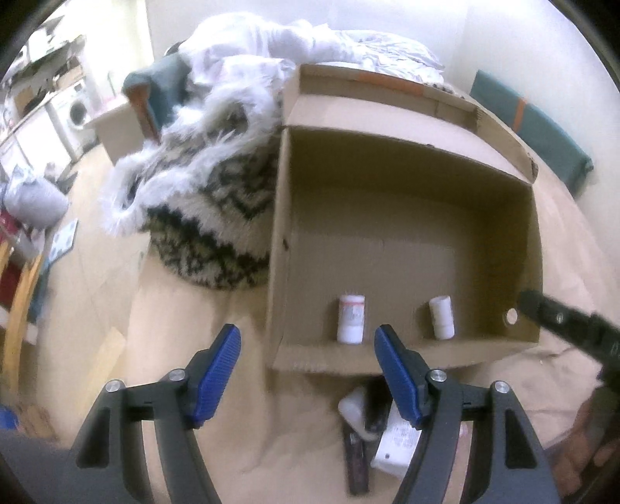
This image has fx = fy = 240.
Query: Which one is closer up, pixel 302,140 or the furry patterned cushion at 202,202?
Result: pixel 302,140
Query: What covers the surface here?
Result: The surface is covered with something that looks like plain brown paper.
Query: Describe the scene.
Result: A cardboard container with two small white bottles inside sits on a brown surface, with a few small black and white items in front of it. A furry patterned item and a heap of white fabric are nearby, and a washing machine is visible in the background. Two dark gripper arms with blue fingers reach in from the bottom.
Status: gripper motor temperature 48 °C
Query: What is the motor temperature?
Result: The gripper motor temperature is 48 °C.
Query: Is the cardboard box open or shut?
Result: The cardboard box is open.
